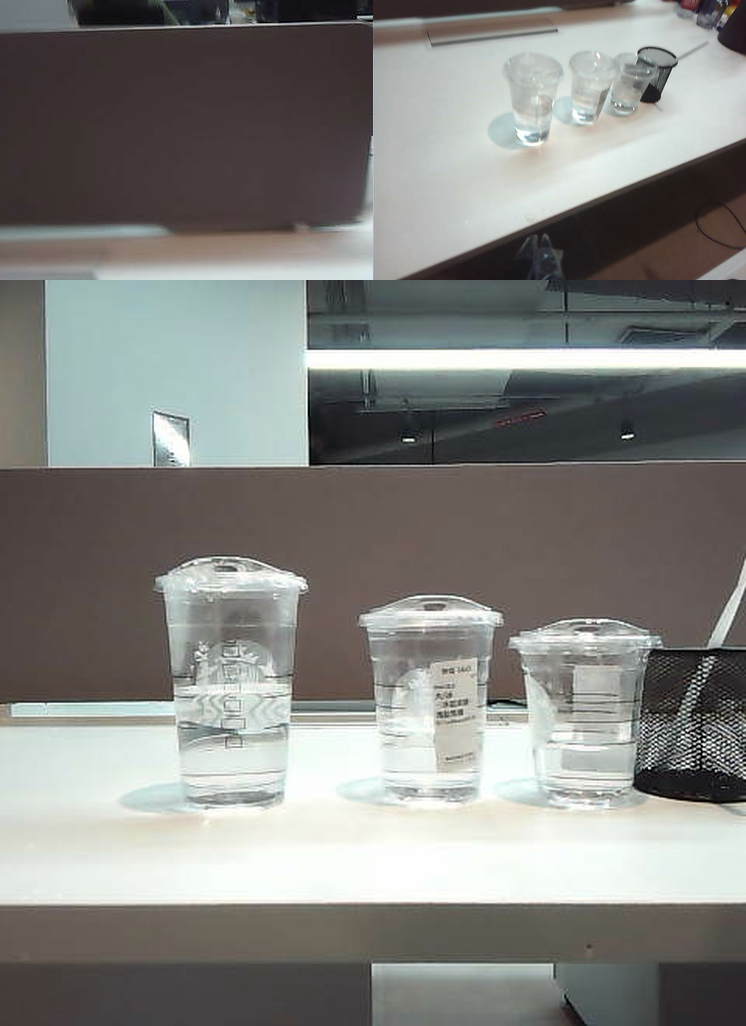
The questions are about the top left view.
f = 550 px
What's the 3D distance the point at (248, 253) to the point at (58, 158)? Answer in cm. around 33.2 cm
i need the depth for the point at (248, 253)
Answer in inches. around 33.1 in
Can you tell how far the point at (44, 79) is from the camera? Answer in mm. around 844 mm
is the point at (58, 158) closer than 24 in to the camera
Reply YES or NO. NO
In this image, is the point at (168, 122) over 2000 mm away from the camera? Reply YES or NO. NO
